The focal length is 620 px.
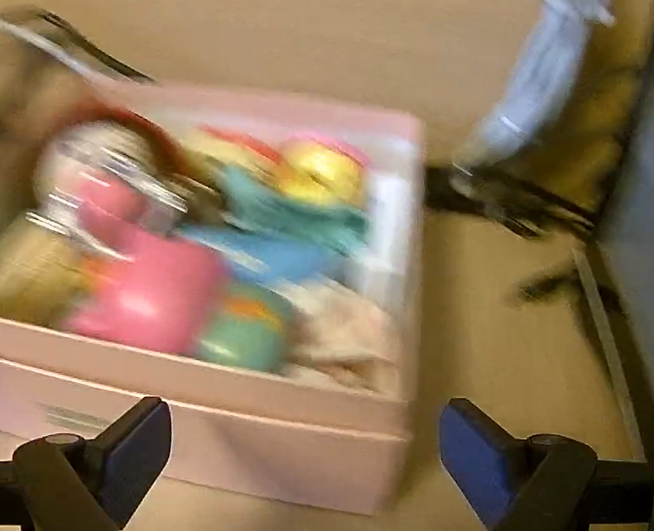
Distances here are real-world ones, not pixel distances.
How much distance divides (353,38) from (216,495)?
256 mm

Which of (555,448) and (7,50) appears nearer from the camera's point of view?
(555,448)

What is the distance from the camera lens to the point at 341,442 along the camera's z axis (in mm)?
165

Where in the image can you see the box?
[239, 444]

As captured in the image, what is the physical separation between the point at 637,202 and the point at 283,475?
0.21 m

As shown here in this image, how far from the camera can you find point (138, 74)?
0.35m

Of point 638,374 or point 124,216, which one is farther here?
point 638,374

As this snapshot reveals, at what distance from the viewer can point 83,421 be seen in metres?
0.18

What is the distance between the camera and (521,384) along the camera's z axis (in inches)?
9.78

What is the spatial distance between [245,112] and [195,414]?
0.548ft

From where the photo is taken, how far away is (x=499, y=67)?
0.34 metres

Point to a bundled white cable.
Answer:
(560, 35)

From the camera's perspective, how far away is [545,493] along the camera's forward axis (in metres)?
0.08

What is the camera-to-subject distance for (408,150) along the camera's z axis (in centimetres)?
29.7

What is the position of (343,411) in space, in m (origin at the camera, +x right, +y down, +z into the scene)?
(0.004, 0.038, 0.159)

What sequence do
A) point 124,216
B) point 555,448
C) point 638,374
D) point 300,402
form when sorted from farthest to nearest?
point 638,374, point 124,216, point 300,402, point 555,448

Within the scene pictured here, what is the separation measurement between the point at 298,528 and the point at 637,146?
9.12 inches

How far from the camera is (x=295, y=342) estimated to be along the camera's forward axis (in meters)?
0.19

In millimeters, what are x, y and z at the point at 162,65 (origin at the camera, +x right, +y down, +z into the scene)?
(-100, -122, 355)
